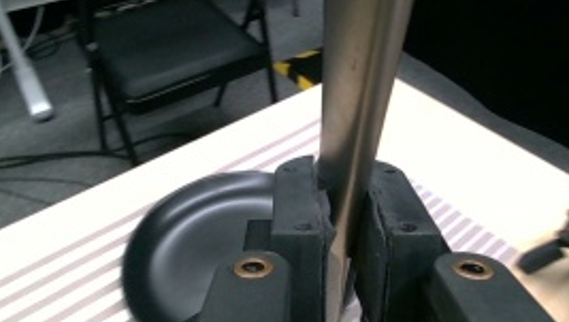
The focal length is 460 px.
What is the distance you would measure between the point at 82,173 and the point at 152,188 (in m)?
1.042

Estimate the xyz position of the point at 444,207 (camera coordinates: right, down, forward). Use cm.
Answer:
(16.8, 4.9, 47.9)

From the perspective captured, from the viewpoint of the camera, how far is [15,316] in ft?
1.300

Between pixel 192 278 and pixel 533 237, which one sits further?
pixel 533 237

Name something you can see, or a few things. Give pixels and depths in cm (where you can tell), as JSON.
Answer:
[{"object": "knife", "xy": [363, 79]}, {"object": "plate", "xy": [186, 239], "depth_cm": 44.0}]

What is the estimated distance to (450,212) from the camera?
0.476 m

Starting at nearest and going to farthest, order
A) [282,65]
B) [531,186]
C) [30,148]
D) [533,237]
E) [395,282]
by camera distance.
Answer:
[395,282] < [533,237] < [531,186] < [30,148] < [282,65]

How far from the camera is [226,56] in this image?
3.736 feet

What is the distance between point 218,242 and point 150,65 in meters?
0.773

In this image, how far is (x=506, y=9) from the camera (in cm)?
91.2

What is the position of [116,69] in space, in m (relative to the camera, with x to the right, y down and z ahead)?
(-0.389, -0.212, 1.088)

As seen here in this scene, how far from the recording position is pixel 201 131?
155.0 centimetres

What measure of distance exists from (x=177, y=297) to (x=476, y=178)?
1.125 ft

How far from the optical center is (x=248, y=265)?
7.3 cm

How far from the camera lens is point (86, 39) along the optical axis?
0.972 meters

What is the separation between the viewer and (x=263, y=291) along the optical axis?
0.066 metres

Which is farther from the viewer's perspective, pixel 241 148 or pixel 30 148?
pixel 30 148

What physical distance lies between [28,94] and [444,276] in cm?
187.2
